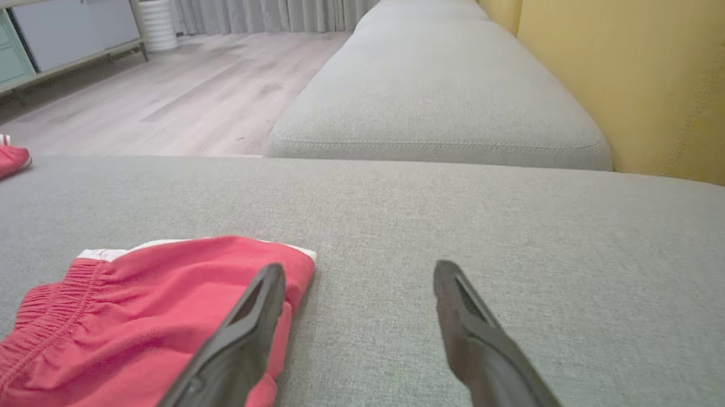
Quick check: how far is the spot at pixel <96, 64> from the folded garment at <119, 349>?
136 inches
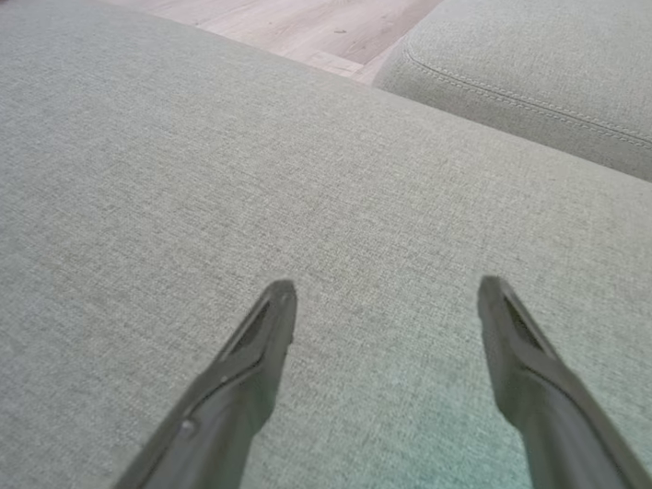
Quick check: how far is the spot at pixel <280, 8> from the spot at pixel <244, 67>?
49 inches
